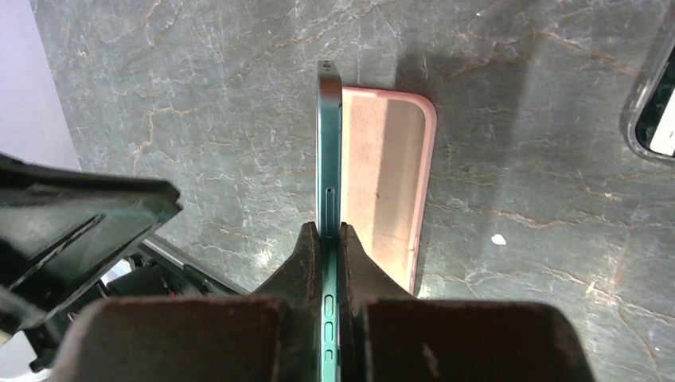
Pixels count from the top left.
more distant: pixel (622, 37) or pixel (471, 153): pixel (471, 153)
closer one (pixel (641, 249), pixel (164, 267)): pixel (641, 249)
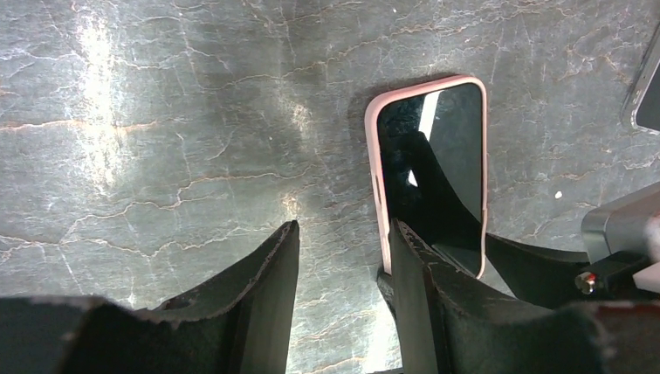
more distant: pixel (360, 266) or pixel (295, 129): pixel (360, 266)
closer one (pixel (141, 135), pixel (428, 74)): pixel (141, 135)
